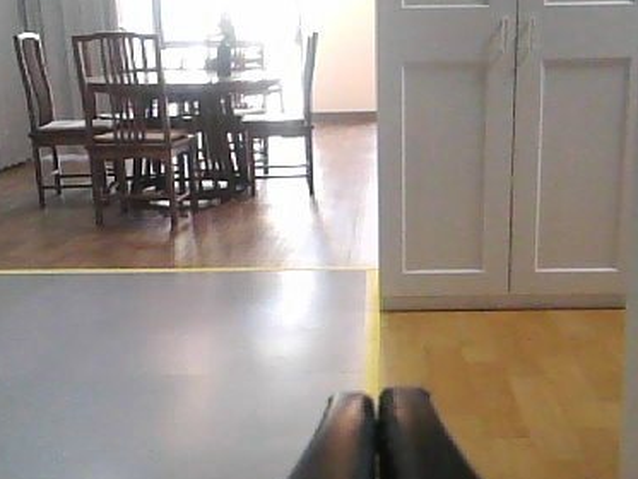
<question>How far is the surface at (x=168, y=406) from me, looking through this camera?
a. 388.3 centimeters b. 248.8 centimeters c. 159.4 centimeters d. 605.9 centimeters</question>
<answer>b</answer>
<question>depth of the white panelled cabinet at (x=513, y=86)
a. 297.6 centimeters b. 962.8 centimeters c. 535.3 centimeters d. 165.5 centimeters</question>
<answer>a</answer>
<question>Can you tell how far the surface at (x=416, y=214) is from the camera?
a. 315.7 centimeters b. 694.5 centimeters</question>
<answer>a</answer>
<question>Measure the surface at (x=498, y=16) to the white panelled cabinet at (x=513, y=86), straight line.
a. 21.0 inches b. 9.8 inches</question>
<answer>b</answer>
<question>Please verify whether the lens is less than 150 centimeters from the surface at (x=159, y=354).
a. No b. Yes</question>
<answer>a</answer>
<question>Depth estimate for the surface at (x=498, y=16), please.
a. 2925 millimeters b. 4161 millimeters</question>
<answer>a</answer>
